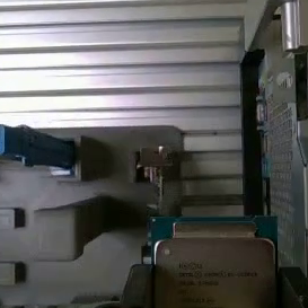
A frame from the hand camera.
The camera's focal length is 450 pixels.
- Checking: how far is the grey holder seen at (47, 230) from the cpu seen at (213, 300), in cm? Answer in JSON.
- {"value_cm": 13.8}
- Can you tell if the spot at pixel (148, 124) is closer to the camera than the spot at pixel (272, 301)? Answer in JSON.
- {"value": false}
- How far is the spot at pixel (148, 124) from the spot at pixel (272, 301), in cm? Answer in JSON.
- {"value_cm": 27.3}
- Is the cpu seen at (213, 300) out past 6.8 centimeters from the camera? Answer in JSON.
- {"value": true}
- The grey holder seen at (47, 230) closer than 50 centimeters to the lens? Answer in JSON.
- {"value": true}
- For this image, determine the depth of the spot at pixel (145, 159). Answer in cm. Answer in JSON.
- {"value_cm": 27.1}
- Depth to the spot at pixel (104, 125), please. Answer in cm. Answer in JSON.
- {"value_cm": 40.3}
